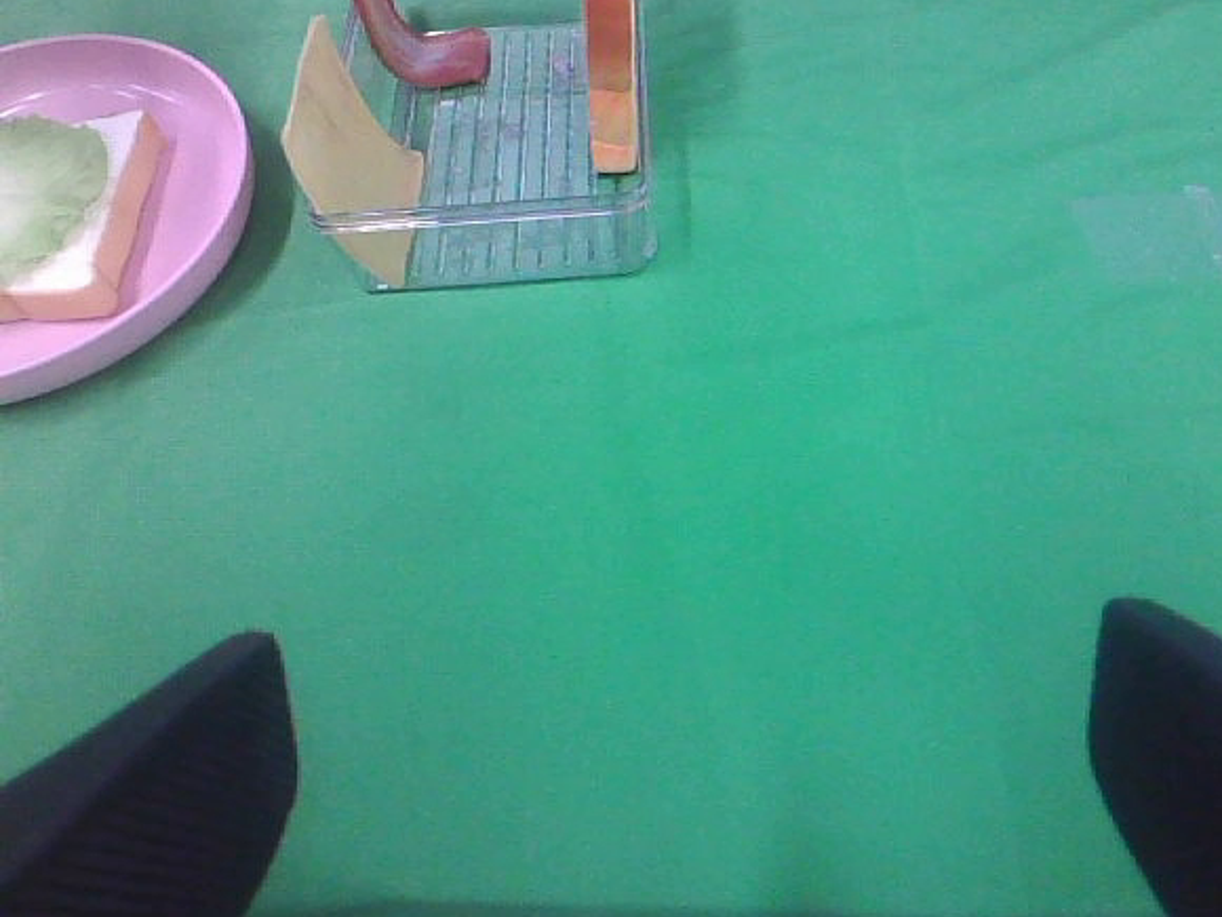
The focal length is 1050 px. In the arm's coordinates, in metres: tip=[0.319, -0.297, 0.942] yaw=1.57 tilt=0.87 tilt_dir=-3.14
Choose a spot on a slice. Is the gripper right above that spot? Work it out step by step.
Slice: at (76, 283)
Where the gripper would land: (658, 877)
Gap right in the image ≈ -0.230 m
Gap up in the image ≈ 0.218 m
Image right, in the arm's axes = (cos(yaw), sin(yaw)) = (cos(1.57), sin(1.57)) = (0.001, 1.000)
Image up, in the arm's axes = (-sin(yaw), cos(yaw)) = (-1.000, 0.001)
Move = gap right × image right + gap up × image up = -0.230 × (0.001, 1.000) + 0.218 × (-1.000, 0.001) = (-0.218, -0.230) m
Goal = tip + move = (0.319, -0.297) + (-0.218, -0.230) = (0.101, -0.527) m
Length of the move = √((-0.218)² + (-0.230)²) = 0.317 m
Lined up (within 0.02 m)? 0.317 ≥ 0.02, so no
